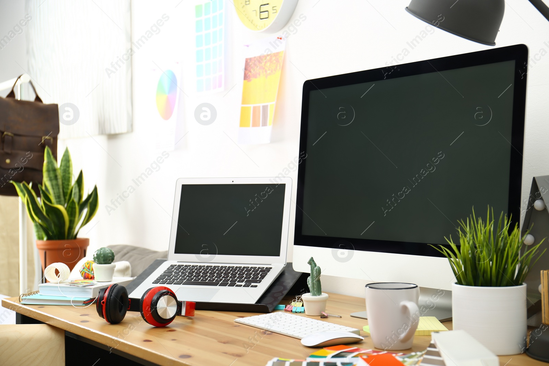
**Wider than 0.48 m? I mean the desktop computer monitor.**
Yes

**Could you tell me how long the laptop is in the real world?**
0.48 m

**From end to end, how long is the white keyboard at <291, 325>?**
0.24 m

